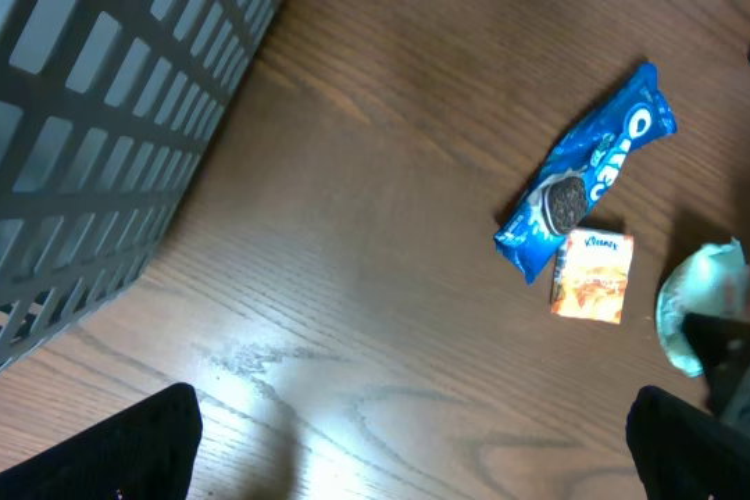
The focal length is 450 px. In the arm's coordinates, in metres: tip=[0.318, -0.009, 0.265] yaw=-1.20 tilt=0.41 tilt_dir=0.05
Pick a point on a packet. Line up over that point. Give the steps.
Packet: pixel (595, 256)
Going straight down, the gripper lands at: (363, 270)
Offset right in the image ≈ 0.182 m
Offset up in the image ≈ 0.014 m
Image right, in the arm's axes = (cos(yaw), sin(yaw)) = (cos(-1.20), sin(-1.20)) = (0.362, -0.932)
Image up, in the arm's axes = (-sin(yaw), cos(yaw)) = (0.932, 0.362)
Move = offset right × image right + offset up × image up = 0.182 × (0.362, -0.932) + 0.014 × (0.932, 0.362) = (0.079, -0.165) m
Target = tip + move = (0.318, -0.009) + (0.079, -0.165) = (0.397, -0.174) m
Distance to move = √(0.079² + (-0.165)²) = 0.183 m
Lined up already (within 0.02 m)? 0.183 ≥ 0.02, so no
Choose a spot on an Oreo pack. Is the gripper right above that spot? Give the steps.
Oreo pack: pixel (632, 120)
Going straight down, the gripper lands at: (363, 270)
Offset right in the image ≈ 0.200 m
Offset up in the image ≈ 0.119 m
Image right, in the arm's axes = (cos(yaw), sin(yaw)) = (cos(-1.20), sin(-1.20)) = (0.362, -0.932)
Image up, in the arm's axes = (-sin(yaw), cos(yaw)) = (0.932, 0.362)
Move = offset right × image right + offset up × image up = 0.200 × (0.362, -0.932) + 0.119 × (0.932, 0.362) = (0.183, -0.143) m
Target = tip + move = (0.318, -0.009) + (0.183, -0.143) = (0.501, -0.152) m
Distance to move = √(0.183² + (-0.143)²) = 0.232 m
Lined up (within 0.02 m)? 0.232 ≥ 0.02, so no
